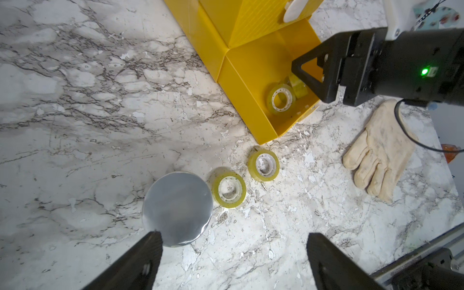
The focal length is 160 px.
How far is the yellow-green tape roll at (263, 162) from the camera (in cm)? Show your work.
Actual size ≈ 5.1 cm
Edge pixels: (248, 168), (279, 163)
Size in the image = √((279 - 248)² + (168 - 163)²) = 31 px
Distance from the camera = focal length × actual size / size in the image = 160 × 5.1 / 31 = 26.3 cm
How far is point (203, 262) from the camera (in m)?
0.218
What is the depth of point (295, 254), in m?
0.258
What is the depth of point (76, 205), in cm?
18.8
